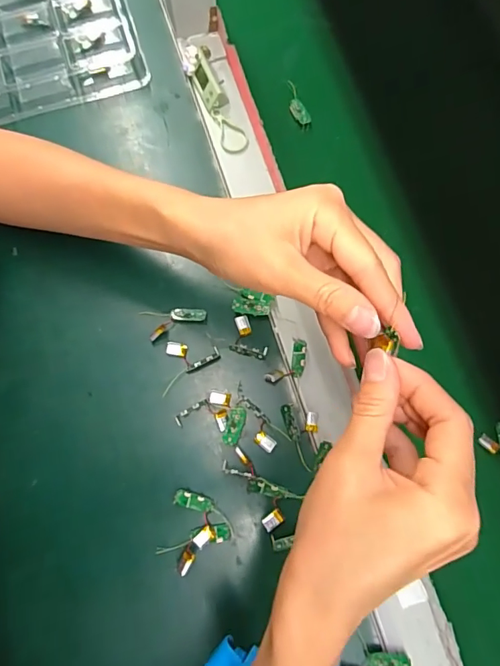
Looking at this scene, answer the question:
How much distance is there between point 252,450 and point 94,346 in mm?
147

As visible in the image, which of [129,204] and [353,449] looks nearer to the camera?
[353,449]

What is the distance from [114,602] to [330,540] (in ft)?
0.666

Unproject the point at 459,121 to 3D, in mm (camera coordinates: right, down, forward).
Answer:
(265, -268, 588)

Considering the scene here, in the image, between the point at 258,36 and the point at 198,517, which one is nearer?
the point at 198,517

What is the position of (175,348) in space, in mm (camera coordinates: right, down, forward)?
(-58, 12, 362)

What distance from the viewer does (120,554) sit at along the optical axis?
327 millimetres

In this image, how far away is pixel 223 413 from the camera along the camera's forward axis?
1.149ft

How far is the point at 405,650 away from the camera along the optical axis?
1.023 feet

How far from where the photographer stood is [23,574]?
32.0 centimetres

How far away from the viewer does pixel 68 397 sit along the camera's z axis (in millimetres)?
355

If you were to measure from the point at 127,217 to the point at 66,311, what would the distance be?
0.127m

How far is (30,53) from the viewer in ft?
1.373

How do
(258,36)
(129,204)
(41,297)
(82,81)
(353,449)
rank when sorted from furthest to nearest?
(258,36) → (82,81) → (41,297) → (129,204) → (353,449)

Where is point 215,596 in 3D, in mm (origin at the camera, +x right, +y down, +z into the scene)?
(-24, 183, 321)

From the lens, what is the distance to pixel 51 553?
326mm

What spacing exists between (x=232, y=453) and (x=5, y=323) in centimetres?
20.6

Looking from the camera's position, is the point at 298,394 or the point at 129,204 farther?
the point at 298,394

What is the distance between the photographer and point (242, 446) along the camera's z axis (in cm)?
34.8

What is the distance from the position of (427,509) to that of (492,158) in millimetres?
559

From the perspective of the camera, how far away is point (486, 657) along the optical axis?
366mm

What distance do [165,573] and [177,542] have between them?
0.87 inches

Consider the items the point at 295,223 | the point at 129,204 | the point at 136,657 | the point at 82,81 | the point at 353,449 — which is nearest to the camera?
the point at 353,449
